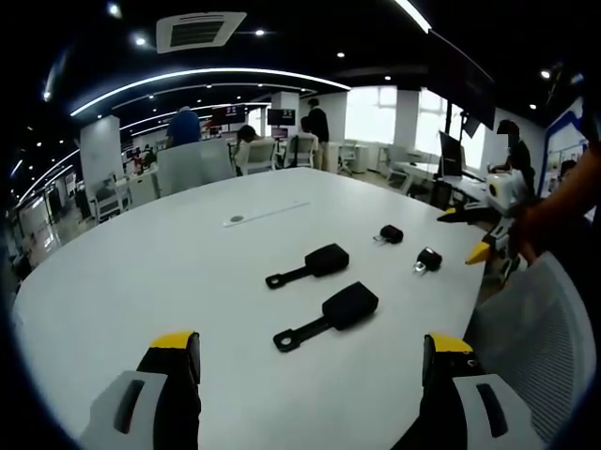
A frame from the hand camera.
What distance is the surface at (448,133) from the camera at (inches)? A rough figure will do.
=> 28
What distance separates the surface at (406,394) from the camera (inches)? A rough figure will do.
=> 6
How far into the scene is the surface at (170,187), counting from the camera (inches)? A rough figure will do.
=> 34
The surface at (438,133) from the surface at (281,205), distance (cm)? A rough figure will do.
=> 424
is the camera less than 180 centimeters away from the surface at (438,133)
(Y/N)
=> N
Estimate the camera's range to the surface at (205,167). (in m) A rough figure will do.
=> 0.96
